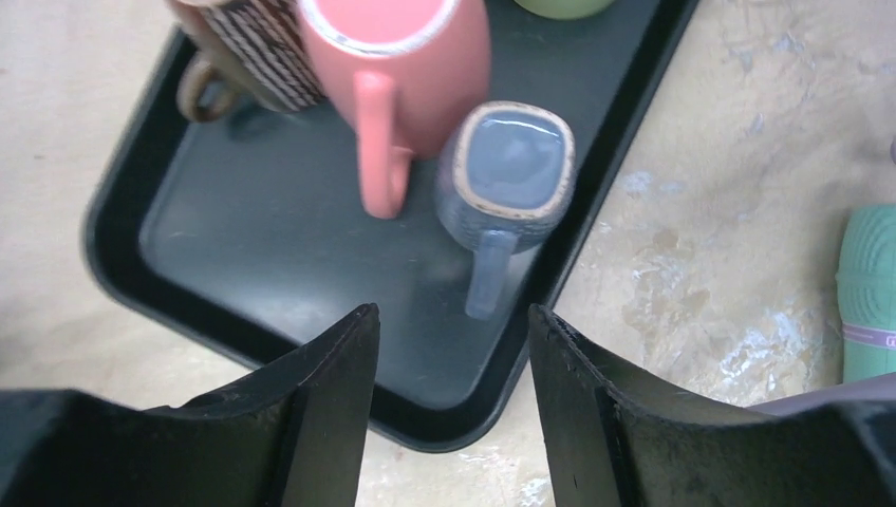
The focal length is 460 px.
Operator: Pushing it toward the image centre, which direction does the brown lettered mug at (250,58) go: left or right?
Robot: right
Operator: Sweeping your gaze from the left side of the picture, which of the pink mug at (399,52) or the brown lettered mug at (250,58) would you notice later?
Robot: the pink mug
